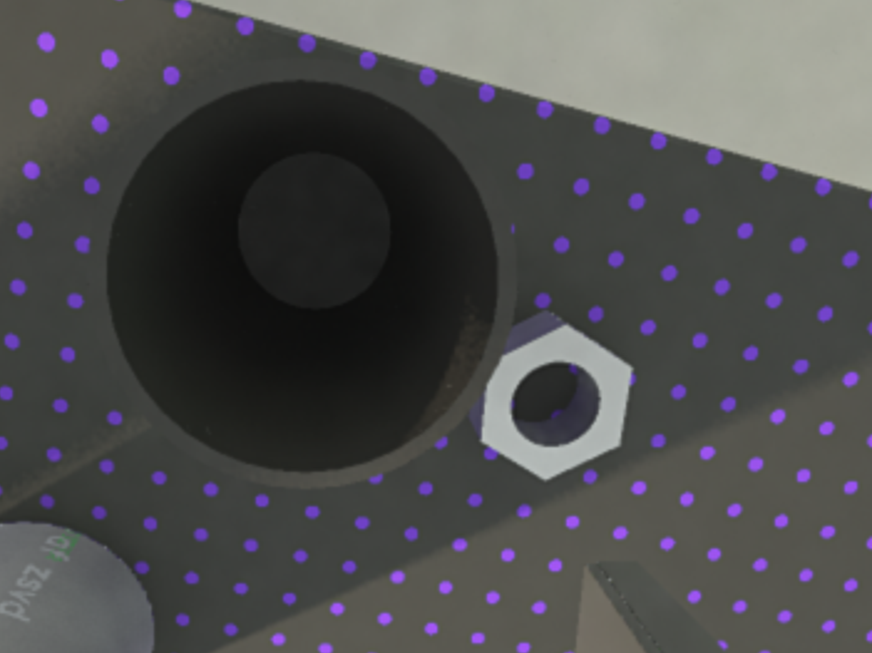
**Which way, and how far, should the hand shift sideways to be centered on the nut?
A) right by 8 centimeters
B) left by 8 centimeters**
A

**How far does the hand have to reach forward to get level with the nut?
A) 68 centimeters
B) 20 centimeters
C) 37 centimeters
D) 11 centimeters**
D

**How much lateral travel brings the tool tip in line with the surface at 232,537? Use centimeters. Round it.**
left by 2 centimeters

